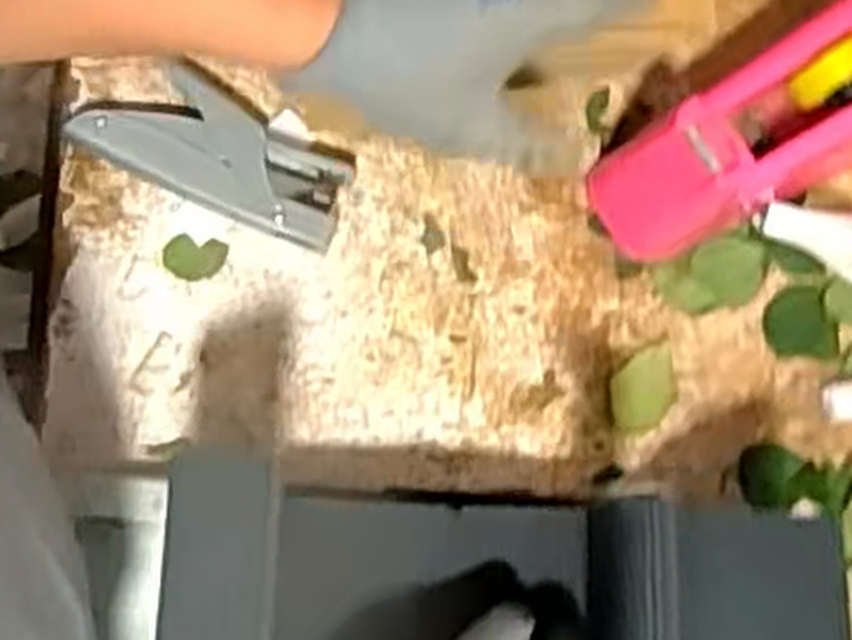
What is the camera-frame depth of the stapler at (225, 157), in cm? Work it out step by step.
Opposite edges: (68, 113), (334, 238)
Actual span across the line of sight: about 15.9 cm
Span in pixels = sqrt((334 - 68)^2 + (238 - 113)^2) = 294 px
Focal length: about 1230 px
Depth = focal length * actual span / span in pixels = 1230 * 15.9 / 294 = 66.5 cm
